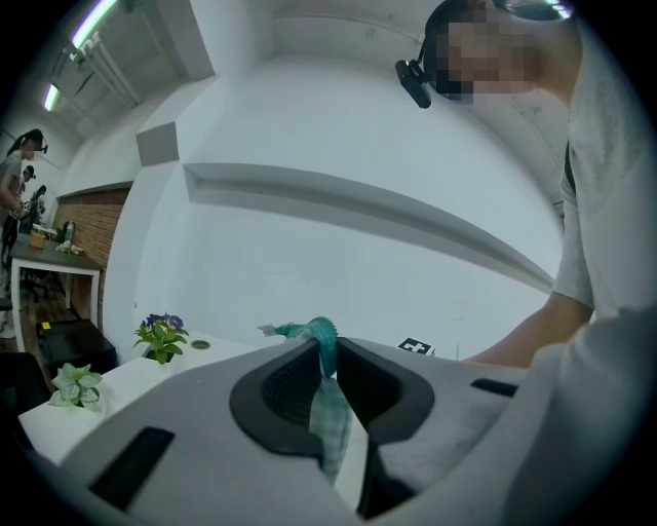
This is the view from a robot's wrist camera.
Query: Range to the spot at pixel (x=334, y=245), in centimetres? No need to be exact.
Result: Close to 72 centimetres.
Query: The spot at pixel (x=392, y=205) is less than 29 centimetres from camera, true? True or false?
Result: false
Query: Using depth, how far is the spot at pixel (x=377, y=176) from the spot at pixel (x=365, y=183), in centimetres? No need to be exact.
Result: 8 centimetres
